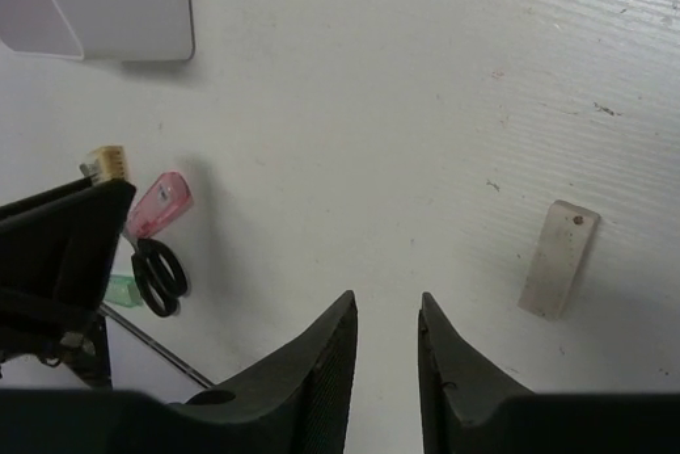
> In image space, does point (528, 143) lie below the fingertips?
No.
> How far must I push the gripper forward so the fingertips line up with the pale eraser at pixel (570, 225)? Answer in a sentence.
Counting only the direction the gripper points, the pale eraser at pixel (570, 225) is ahead of the jaw tips by 0.067 m.
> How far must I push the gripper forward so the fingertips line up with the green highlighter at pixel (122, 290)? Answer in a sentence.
Counting only the direction the gripper points, the green highlighter at pixel (122, 290) is ahead of the jaw tips by 0.172 m.
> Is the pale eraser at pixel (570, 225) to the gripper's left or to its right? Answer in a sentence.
To line up with the pale eraser at pixel (570, 225), the gripper must shift right.
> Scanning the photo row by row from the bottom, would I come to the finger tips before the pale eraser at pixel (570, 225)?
Yes.
